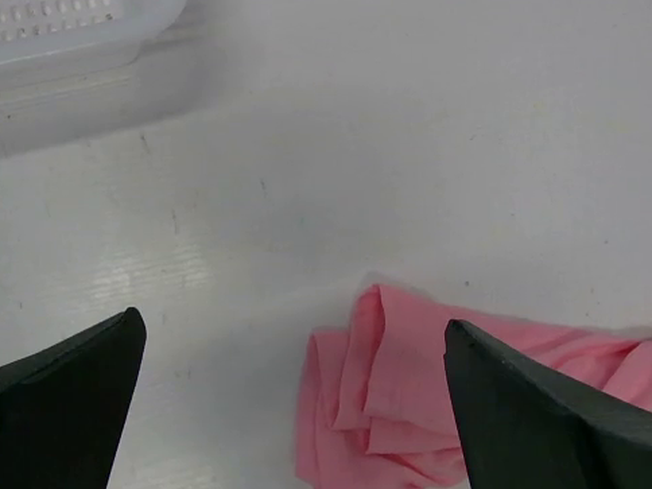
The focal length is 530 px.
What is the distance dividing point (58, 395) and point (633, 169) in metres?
0.453

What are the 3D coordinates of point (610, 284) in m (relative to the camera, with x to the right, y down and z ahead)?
(0.221, 0.032, 0.412)

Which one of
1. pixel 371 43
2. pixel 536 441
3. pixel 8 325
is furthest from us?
pixel 371 43

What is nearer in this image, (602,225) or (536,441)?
(536,441)

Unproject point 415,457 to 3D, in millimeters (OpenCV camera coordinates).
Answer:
(60, 144, 351)

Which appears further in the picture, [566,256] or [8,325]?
[566,256]

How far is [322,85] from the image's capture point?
385 millimetres

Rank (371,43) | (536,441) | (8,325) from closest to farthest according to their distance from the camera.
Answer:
1. (536,441)
2. (8,325)
3. (371,43)

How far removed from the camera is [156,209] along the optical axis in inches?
13.82

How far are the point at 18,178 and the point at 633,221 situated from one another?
1.485 ft

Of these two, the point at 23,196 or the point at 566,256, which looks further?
the point at 566,256

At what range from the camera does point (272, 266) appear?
36.2 cm

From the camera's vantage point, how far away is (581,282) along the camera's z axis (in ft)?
1.334

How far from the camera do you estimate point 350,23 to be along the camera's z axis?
0.396m

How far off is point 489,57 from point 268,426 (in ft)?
1.052

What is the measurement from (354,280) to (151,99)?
0.615ft

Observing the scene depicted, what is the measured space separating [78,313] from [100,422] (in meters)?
0.240

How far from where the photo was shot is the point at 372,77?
39.4cm

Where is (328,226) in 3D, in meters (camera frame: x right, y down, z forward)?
(0.001, -0.012, 0.373)

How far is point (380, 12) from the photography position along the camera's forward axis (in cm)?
40.2

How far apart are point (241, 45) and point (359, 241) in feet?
0.532

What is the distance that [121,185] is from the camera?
348 millimetres

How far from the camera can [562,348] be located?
15.03 inches
